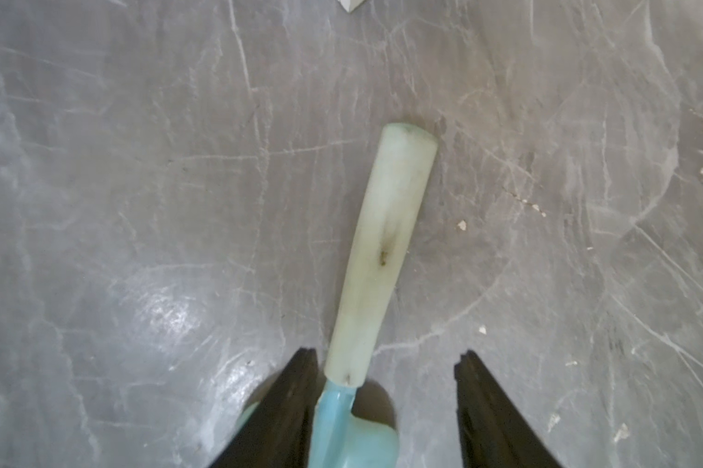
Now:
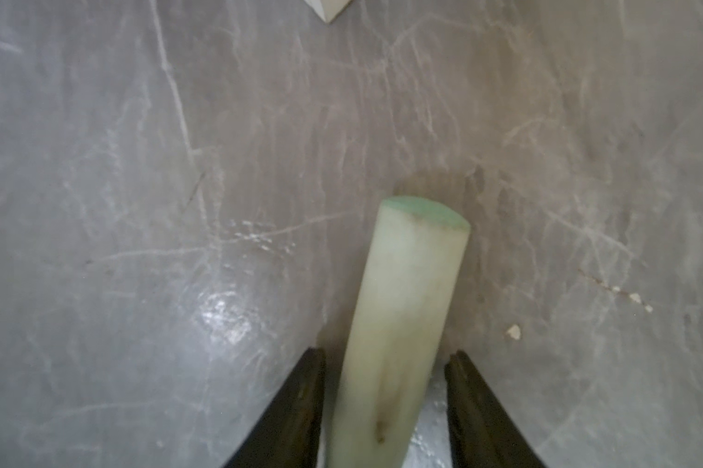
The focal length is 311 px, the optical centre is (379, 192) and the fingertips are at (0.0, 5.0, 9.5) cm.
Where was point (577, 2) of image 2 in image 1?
[505, 19]
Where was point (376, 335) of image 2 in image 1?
[381, 199]
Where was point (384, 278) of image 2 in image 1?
[387, 166]
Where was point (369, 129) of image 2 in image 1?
[373, 86]
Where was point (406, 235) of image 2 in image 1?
[401, 140]
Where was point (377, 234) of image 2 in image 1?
[382, 142]
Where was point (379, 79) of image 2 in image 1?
[381, 53]
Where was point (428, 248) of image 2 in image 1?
[414, 149]
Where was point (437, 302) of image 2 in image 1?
[418, 183]
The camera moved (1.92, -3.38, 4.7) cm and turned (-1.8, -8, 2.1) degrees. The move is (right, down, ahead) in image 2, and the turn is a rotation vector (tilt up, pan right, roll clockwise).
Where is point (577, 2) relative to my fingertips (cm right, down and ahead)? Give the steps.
Match in image 1: (505, 19)
Lens distortion: small
With the camera's turn undone = (505, 19) rotated by (1.8, 8, -2.1) degrees = (555, -13)
Parallax in x = 555 - 577 = -22 px
Pixels from centre = 555 - 379 = 176 px
Depth = (focal length * move right - pixels from centre * move ahead) / parallax = (311 * 1.92 - 176 * 4.7) / (-22) = (597.12 - 827.2) / (-22) = -230.08 / (-22) = 10.5 cm
Right of the camera ≈ 6.7 cm
Down from the camera ≈ -6.0 cm
Offset = (right, down, depth) - fingertips = (6.7, -6.0, 10.5) - (0.0, 5.0, 9.5) = (6.7, -11.0, 1.0) cm
If I closed now, would that point be between the fingertips? no
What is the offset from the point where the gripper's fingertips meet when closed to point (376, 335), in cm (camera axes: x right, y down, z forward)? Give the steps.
Match in image 1: (381, 199)
Lens distortion: small
With the camera's turn undone = (381, 199) rotated by (1.8, 8, -2.1) degrees = (425, 188)
Parallax in y = 188 - 335 = -147 px
Pixels from centre = 188 - 192 = -4 px
Depth = (focal length * move down - pixels from centre * move ahead) / parallax = (311 * (-3.38) - (-4) * 4.7) / (-147) = (-1051.18 - (-18.8)) / (-147) = -1032.38 / (-147) = 7.0 cm
Right of the camera ≈ -0.1 cm
Down from the camera ≈ 3.0 cm
Offset = (right, down, depth) - fingertips = (-0.1, 3.0, 7.0) - (0.0, 5.0, 9.5) = (-0.1, -2.0, -2.5) cm
If I closed now, would that point be between the fingertips? no
